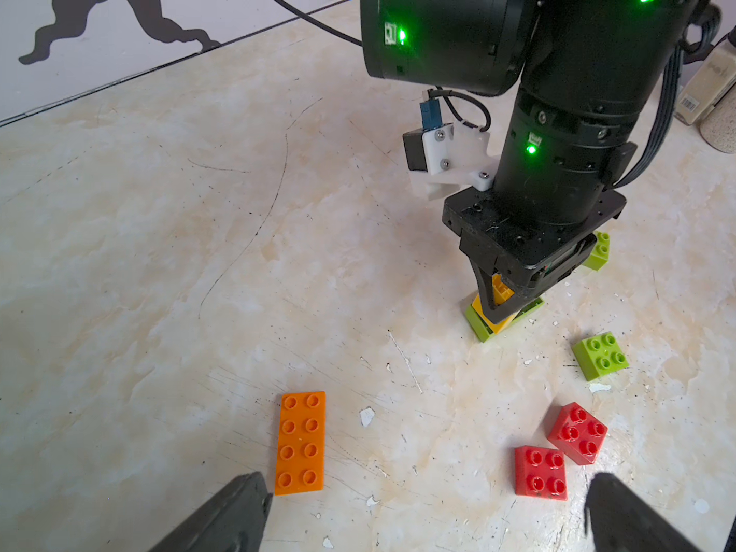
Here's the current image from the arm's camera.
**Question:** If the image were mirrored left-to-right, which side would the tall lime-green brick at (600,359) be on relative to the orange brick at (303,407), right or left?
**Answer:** left

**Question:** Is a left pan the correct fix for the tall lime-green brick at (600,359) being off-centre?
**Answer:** no

